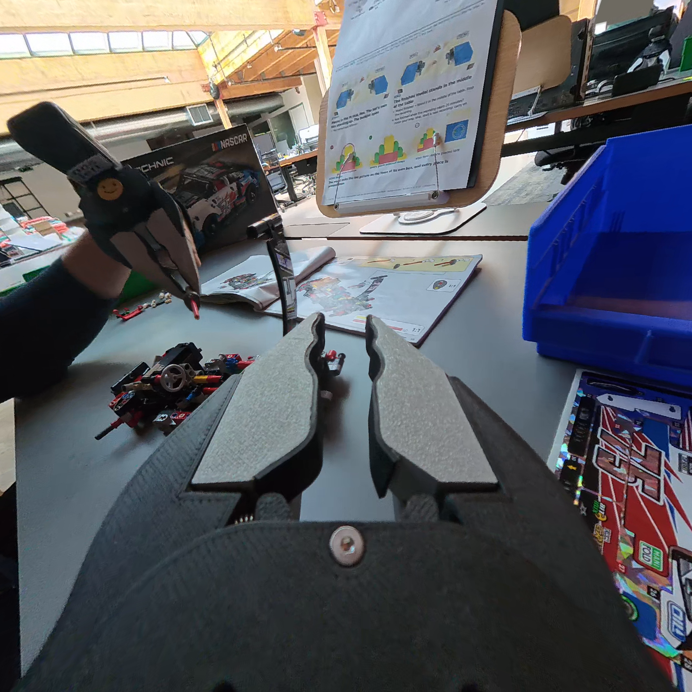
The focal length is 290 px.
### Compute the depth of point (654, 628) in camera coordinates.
~0.110 meters

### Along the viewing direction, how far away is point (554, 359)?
~0.224 meters

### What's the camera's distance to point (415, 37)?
~0.441 meters

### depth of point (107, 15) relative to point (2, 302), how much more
~3.437 meters

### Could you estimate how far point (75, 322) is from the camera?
~0.395 meters

